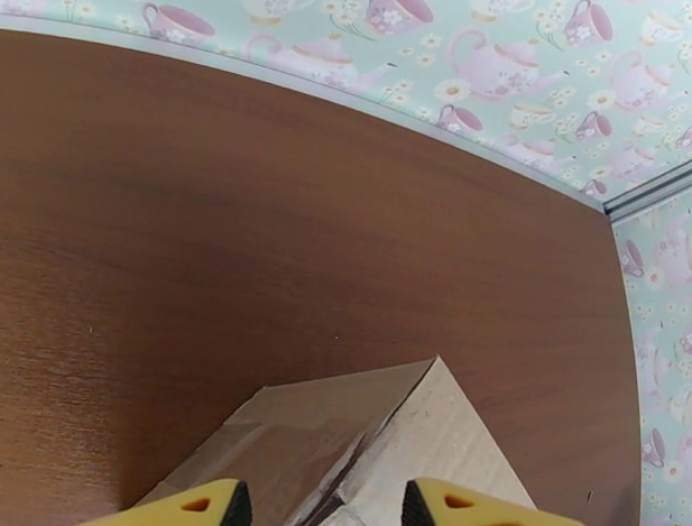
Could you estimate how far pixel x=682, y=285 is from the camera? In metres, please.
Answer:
Its depth is about 0.612 m.
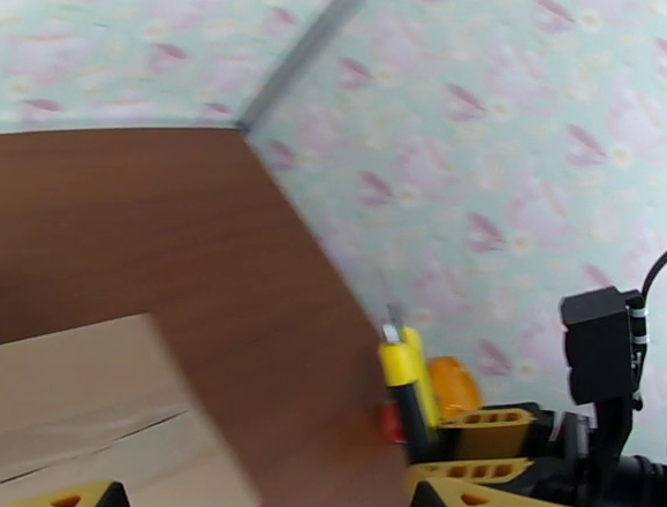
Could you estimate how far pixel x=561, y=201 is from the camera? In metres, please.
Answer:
Its depth is about 0.623 m.
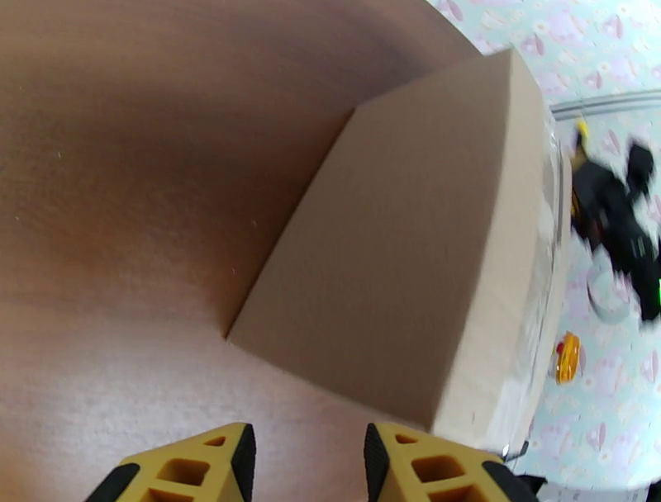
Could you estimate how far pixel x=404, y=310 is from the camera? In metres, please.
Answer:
Its depth is about 0.130 m.
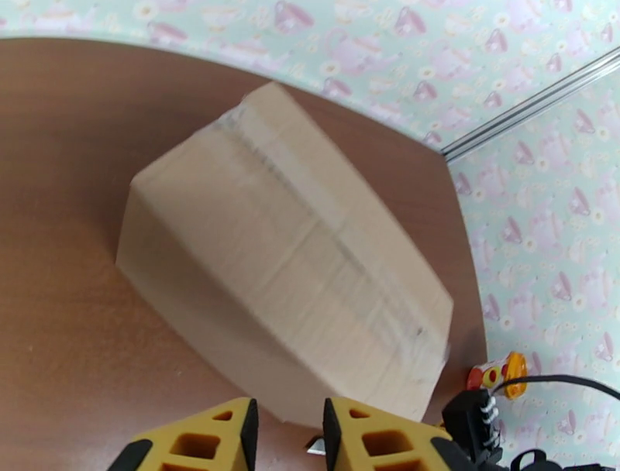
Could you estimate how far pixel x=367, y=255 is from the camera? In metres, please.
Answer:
Its depth is about 0.207 m.
